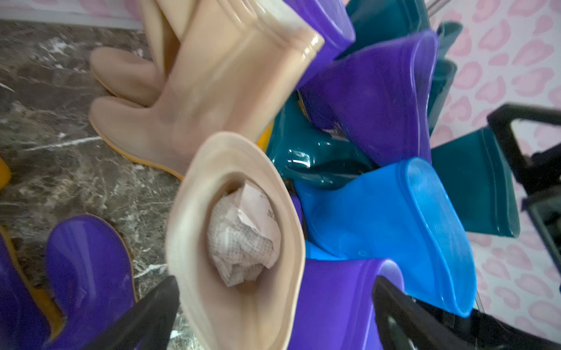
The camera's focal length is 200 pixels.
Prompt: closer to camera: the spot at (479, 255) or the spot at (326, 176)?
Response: the spot at (326, 176)

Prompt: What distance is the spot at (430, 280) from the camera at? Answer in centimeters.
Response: about 22.0 centimeters

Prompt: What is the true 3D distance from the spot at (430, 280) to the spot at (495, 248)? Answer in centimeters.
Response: about 65.4 centimeters

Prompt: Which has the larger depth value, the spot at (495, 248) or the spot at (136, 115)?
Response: the spot at (495, 248)

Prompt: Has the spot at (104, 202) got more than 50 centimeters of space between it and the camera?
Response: no

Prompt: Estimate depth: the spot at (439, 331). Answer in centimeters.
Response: about 6.1 centimeters

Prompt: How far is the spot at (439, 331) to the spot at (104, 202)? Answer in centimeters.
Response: about 41.3 centimeters

